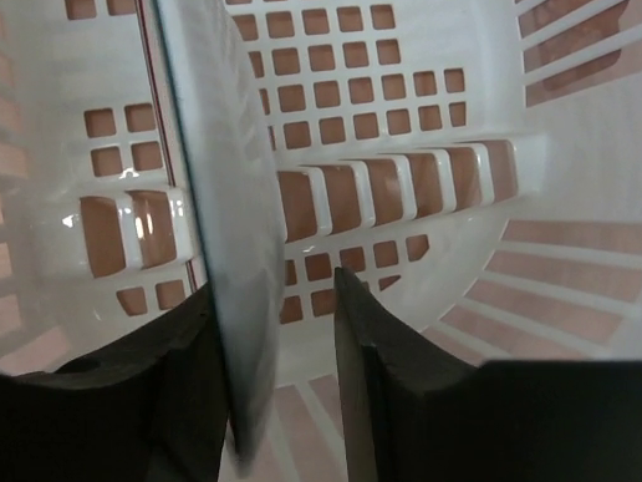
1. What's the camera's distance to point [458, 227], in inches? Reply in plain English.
Close to 12 inches.
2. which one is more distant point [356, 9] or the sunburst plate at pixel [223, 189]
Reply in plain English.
The farther one is point [356, 9].
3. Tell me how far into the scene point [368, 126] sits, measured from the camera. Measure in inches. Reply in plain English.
Estimated at 12 inches.
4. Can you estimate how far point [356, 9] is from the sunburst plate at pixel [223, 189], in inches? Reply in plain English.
That's roughly 10 inches.
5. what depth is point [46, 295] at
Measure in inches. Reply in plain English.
9 inches.
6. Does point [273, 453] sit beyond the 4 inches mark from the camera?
Yes.
